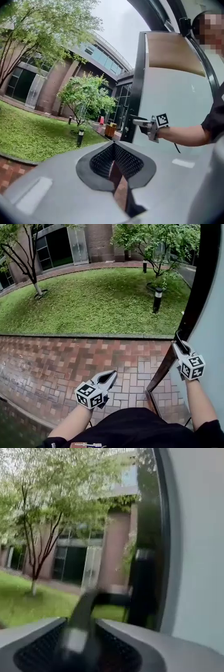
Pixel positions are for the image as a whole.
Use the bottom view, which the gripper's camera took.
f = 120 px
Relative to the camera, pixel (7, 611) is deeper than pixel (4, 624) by 0.4 meters.
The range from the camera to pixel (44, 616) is 2.3 meters.
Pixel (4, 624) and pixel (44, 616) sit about 0.9 meters from each other.
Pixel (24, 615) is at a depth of 2.0 meters.
